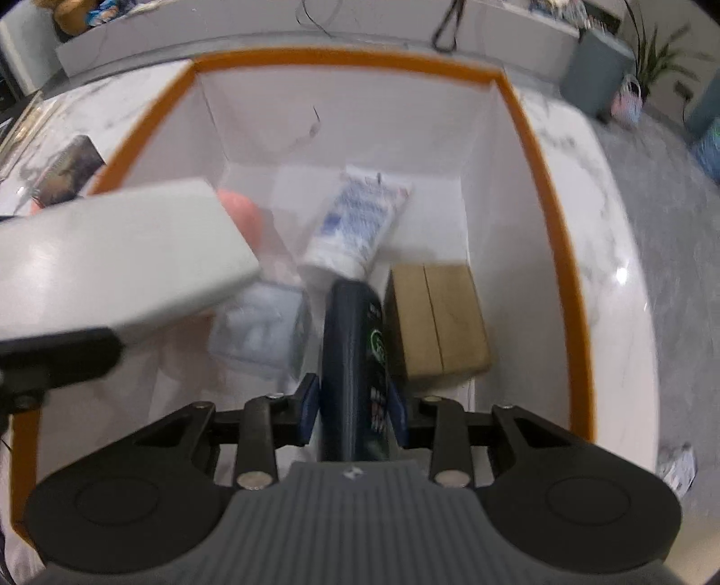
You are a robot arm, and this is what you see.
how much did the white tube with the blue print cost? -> can't tell from the photo
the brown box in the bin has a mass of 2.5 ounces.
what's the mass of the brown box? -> 2.5 ounces
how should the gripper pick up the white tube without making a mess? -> grip it gently, don't squeeze hard
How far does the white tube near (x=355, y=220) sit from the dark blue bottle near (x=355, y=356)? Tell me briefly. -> Roughly 11.7 cm.
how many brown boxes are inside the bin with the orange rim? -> one
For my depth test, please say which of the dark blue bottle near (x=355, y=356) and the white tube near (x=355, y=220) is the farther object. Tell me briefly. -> Looks like the white tube.
